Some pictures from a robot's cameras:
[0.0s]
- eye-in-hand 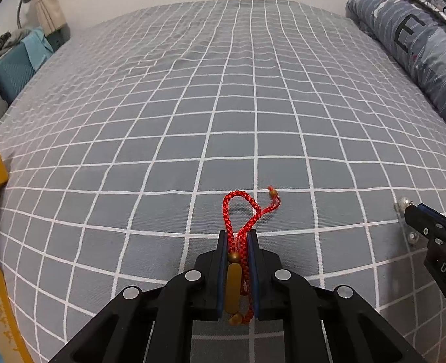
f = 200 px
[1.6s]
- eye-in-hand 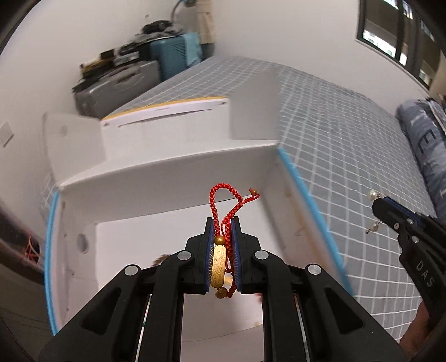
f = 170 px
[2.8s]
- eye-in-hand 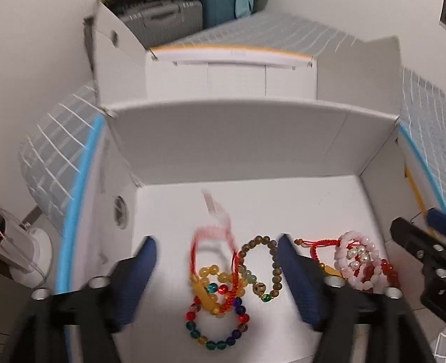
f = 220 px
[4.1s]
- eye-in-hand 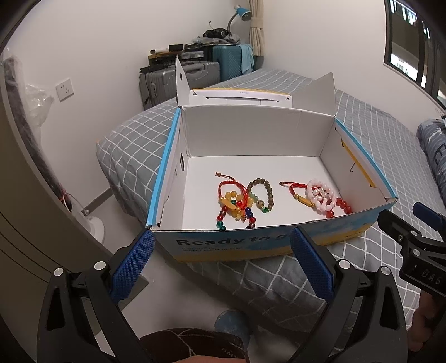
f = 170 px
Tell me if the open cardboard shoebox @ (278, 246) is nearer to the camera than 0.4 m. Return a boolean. true
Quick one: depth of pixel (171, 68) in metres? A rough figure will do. about 0.70 m
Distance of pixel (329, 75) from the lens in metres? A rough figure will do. about 0.29 m
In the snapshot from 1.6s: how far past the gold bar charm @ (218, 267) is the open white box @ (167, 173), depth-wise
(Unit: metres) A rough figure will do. about 0.13 m
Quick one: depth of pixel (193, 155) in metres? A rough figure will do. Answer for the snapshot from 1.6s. about 0.20 m
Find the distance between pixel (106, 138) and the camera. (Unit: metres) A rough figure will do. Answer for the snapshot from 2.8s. about 0.16 m
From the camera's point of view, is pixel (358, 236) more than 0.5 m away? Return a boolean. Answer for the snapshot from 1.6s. false
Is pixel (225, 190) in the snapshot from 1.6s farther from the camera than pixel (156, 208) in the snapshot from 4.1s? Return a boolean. true
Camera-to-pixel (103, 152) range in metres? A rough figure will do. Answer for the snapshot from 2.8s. about 0.16 m
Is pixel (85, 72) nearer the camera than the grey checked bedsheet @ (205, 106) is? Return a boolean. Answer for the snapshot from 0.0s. false
